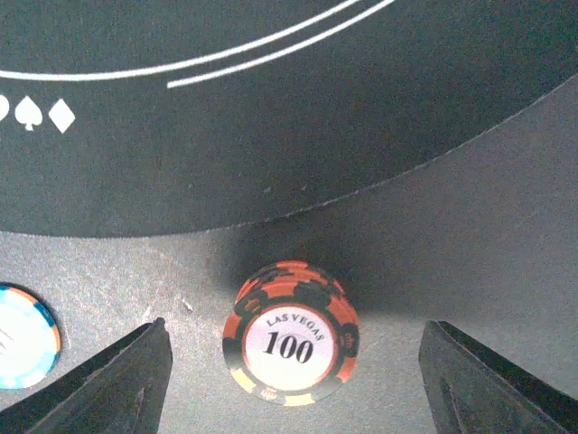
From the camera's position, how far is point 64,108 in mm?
109

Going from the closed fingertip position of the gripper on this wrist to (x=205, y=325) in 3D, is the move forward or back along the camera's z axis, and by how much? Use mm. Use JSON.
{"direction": "forward", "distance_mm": 29}

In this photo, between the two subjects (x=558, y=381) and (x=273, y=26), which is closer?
(x=273, y=26)

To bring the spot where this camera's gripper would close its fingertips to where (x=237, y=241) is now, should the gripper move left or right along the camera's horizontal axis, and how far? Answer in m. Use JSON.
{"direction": "left", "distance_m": 0.019}

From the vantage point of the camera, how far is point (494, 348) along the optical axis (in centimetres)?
12.2

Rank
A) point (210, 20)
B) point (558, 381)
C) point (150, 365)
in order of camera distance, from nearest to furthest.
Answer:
point (150, 365)
point (210, 20)
point (558, 381)

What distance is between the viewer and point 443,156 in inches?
4.32

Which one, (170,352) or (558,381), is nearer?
(170,352)

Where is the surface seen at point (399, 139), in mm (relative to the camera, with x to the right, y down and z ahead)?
(35, -24, 107)

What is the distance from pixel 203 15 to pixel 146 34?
0.059 feet

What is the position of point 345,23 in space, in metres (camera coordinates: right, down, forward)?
(0.017, -0.056, 0.101)

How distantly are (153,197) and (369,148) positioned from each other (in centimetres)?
7.0

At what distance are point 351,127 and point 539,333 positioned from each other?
96 millimetres

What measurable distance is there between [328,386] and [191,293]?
55 mm

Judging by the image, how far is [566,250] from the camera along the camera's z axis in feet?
0.375

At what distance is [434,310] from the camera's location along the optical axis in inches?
4.73

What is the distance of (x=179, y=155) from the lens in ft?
0.364

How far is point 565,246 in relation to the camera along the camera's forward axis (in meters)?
0.114

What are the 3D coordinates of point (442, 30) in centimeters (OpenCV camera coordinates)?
(4.5, -5.4, 10.1)

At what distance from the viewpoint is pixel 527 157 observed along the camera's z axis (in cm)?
10.9

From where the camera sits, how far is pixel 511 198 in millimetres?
111

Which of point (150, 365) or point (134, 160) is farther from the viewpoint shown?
point (134, 160)

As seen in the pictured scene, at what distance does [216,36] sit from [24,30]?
58mm

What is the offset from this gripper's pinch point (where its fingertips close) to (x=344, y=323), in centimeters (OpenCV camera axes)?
(1.4, -0.3, 0.5)

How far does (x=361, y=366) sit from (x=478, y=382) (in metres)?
0.063

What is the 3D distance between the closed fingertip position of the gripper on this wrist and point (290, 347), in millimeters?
7

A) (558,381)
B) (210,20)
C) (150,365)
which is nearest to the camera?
(150,365)
